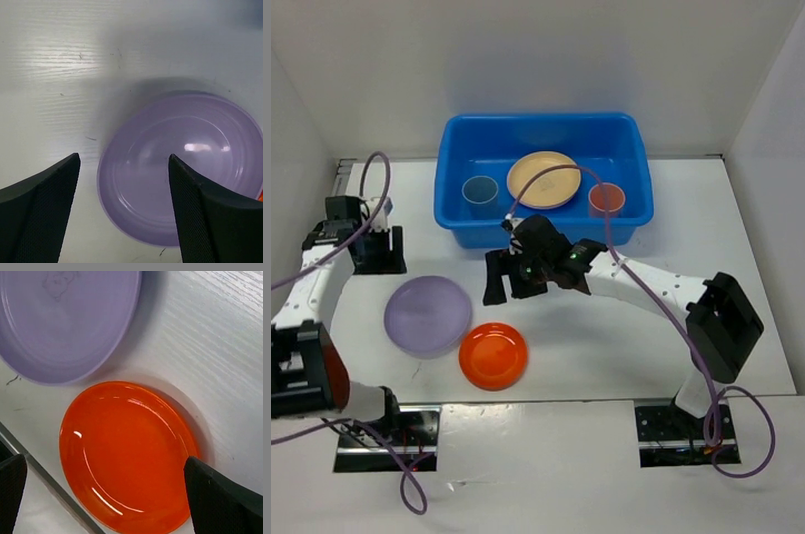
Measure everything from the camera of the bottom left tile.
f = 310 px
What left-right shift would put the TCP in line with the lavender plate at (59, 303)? The horizontal offset in the image from the tool tip to the lavender plate at (59, 303) is 5.1 centimeters to the left.
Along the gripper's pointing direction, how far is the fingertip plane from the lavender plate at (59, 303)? The along-axis distance from the fingertips to the lavender plate at (59, 303) works out to 19.7 centimeters.
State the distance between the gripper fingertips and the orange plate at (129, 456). The straight-line distance between the gripper tips and the orange plate at (129, 456) is 14.1 centimeters.
